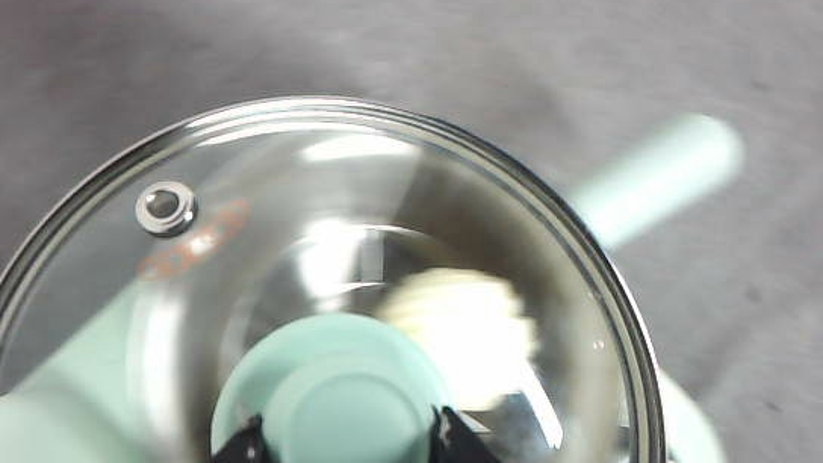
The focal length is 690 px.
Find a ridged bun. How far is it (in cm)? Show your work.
Pixel: (460, 312)
Edge pixels: (419, 273), (520, 389)
Apparent size = √((520 − 419)² + (389 − 273)²) = 154 px
Physical size ≈ 3.8 cm
Depth = focal length × physical size / apparent size = 690 × 3.8 / 154 = 17.0 cm
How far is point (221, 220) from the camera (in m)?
0.163
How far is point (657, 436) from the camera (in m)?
0.157
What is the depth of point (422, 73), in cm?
38.8
